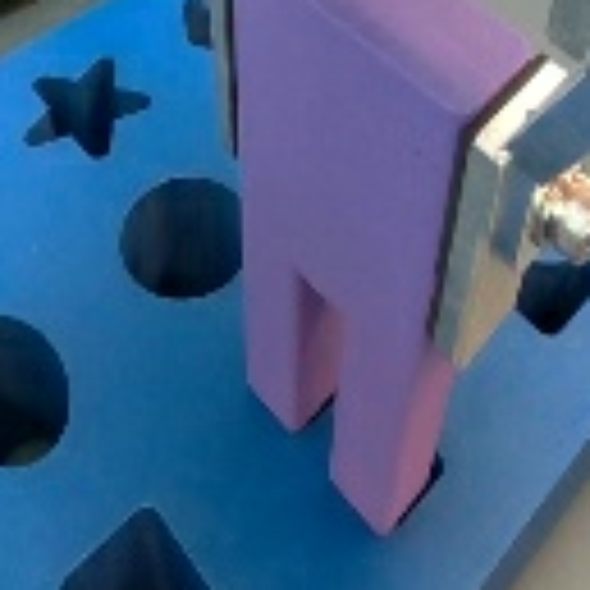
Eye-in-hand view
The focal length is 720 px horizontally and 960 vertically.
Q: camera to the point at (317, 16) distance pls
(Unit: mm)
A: Approx. 124 millimetres.
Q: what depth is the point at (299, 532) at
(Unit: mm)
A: Approx. 182 millimetres.
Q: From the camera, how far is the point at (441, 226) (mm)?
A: Approx. 123 millimetres.
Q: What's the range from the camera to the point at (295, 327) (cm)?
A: Approx. 17.3 centimetres.
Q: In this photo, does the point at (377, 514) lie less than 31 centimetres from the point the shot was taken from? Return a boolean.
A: True
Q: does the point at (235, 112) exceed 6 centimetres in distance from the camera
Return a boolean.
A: True
